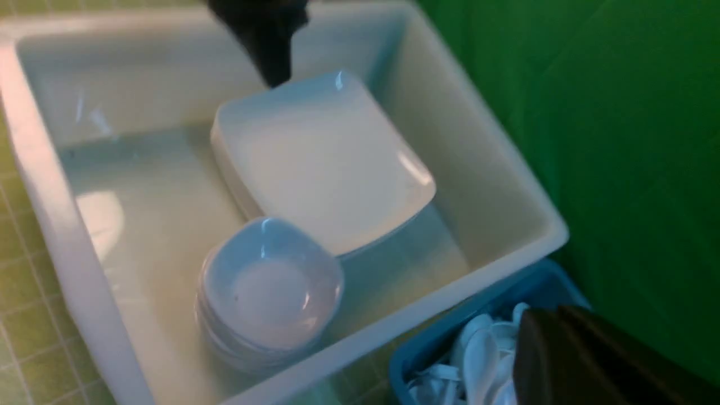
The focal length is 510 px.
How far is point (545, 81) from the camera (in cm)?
62.8
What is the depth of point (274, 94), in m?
0.69
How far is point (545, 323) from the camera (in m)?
0.10
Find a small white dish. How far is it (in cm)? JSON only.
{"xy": [323, 169], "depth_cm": 68.8}
